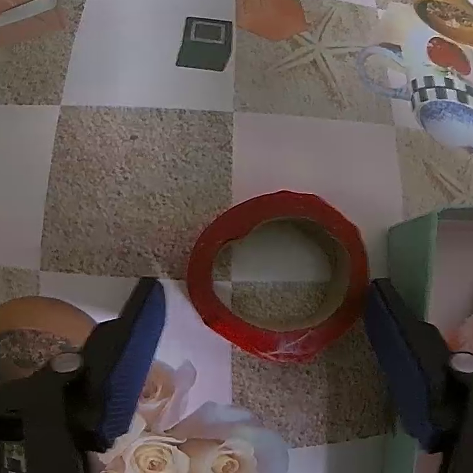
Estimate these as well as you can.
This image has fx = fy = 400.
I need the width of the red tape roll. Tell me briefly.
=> I'd put it at 2.2 in.
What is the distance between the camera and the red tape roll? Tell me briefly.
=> Depth: 4.7 in.
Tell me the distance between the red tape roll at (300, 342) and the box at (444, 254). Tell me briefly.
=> Best guess: 2.7 in.
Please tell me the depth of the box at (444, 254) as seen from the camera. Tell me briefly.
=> 5.6 in or so.
